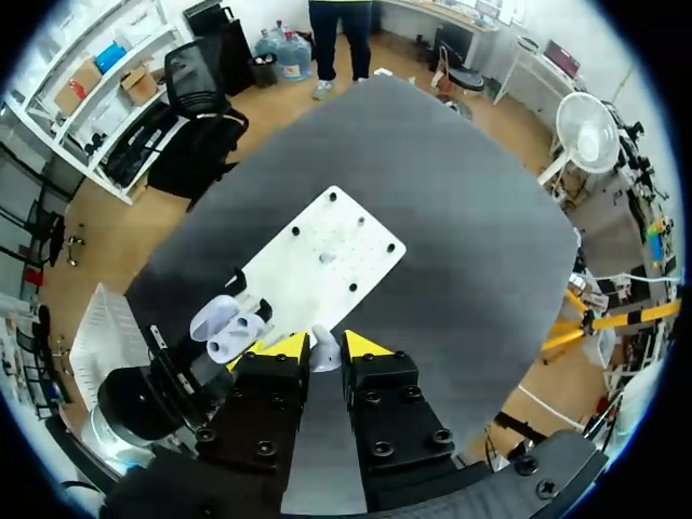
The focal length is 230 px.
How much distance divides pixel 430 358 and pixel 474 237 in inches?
8.26

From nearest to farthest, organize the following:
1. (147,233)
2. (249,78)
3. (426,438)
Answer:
(426,438) → (147,233) → (249,78)

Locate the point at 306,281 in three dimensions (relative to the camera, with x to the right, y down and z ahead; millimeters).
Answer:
(-39, 43, 328)

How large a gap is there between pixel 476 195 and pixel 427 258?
16.9 centimetres

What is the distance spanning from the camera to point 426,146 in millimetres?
391

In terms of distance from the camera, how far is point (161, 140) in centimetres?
128.6

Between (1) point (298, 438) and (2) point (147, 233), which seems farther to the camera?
(2) point (147, 233)

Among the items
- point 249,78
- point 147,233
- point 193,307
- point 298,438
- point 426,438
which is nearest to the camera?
point 426,438

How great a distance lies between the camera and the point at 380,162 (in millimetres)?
384

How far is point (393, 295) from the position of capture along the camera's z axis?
0.32 metres

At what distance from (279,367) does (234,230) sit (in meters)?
0.33

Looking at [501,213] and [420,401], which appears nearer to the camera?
[420,401]

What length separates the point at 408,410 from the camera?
6.0cm

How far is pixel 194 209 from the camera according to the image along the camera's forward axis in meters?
0.39

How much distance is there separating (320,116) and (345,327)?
0.42m

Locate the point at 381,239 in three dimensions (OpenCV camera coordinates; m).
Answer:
(0.072, -0.019, 0.339)

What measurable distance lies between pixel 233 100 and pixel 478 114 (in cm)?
219.1

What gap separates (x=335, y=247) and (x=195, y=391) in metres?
0.27

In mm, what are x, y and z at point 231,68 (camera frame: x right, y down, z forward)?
(-895, -1623, 1383)

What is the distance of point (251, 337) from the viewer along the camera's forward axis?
0.502ft

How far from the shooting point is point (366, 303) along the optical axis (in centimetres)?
32.0

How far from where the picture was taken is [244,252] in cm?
35.5

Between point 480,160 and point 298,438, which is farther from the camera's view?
point 480,160
